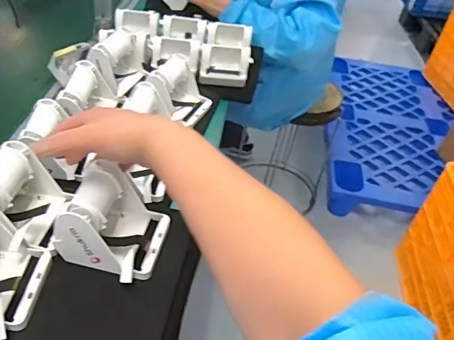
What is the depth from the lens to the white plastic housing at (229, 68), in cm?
86.6
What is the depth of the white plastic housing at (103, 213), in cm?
46.2
